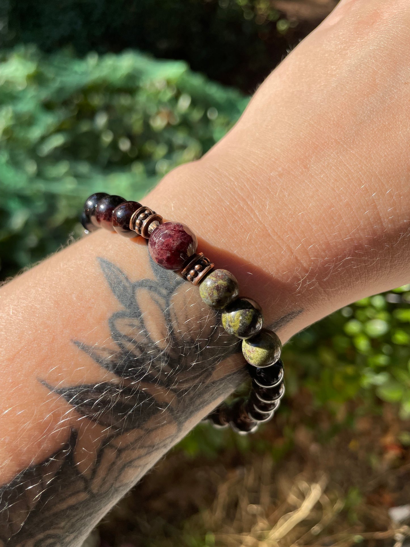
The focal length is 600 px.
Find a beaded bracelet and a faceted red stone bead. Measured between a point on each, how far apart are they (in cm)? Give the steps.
Beaded bracelet: pixel (212, 294), depth ~ 12.3 cm
Faceted red stone bead: pixel (172, 245), depth ~ 12.2 cm
Gap in the image plane ~ 1.3 cm
Depth gap = 12.3 - 12.2 = 0.1 cm
Straight-line distance = sqrt(gap in the image plane**2 + depth gap**2) = sqrt(1.3**2 + 0.1**2) = 1.3 cm
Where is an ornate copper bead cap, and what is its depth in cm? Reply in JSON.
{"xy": [145, 221], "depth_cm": 12.8}
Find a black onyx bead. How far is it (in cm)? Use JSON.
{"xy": [241, 418], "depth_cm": 15.1}
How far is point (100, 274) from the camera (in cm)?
12.9
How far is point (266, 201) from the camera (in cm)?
13.2
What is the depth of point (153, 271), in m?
0.13
